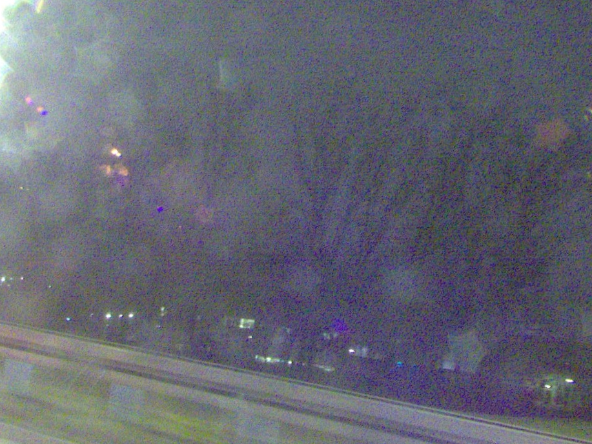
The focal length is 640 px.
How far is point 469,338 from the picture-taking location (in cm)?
4532

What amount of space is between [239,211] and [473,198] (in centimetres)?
1651

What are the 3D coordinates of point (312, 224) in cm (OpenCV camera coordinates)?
(180, 34, 7315)

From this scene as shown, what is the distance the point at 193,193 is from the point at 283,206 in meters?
17.4

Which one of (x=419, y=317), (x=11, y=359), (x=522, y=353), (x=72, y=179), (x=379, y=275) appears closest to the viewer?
(x=11, y=359)

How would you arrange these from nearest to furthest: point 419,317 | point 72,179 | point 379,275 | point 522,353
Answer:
point 419,317
point 72,179
point 522,353
point 379,275

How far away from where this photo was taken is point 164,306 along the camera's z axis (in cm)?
4824

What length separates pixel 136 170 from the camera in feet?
202

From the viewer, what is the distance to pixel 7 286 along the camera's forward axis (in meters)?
46.0

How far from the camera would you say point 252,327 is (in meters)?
45.0

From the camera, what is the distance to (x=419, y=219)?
1906 inches

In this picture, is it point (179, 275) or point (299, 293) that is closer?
point (299, 293)

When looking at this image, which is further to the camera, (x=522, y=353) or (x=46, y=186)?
(x=522, y=353)

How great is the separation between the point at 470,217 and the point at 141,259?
75.1 ft

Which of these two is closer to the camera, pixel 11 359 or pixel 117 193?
pixel 11 359

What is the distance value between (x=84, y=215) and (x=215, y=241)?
11124mm

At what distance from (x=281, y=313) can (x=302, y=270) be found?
6.05 m

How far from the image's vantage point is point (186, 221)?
5182cm

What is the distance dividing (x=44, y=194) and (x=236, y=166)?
61.6 ft

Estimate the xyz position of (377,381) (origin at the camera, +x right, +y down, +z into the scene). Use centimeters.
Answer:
(615, 1165, 4806)

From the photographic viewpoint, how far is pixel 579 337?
5106cm

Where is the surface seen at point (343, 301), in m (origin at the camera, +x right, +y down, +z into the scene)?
(3.56, 5.93, 49.36)

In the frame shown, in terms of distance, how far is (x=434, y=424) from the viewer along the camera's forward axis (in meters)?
9.86
